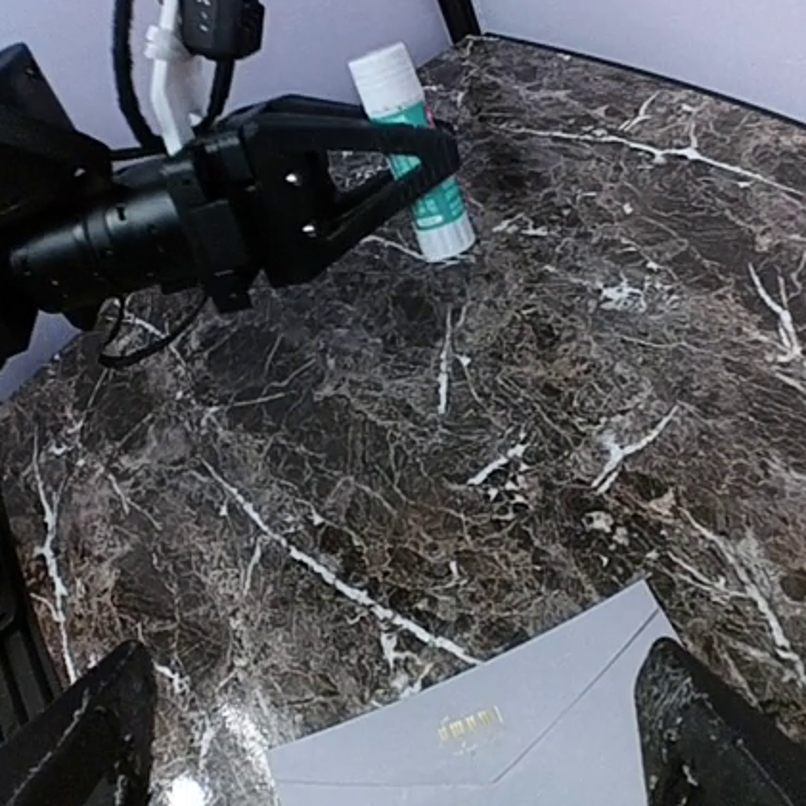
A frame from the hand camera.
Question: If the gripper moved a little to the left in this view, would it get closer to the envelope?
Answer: no

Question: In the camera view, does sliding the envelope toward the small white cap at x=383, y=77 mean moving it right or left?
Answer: left

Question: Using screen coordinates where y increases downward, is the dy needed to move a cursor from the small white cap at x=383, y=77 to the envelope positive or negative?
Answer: positive

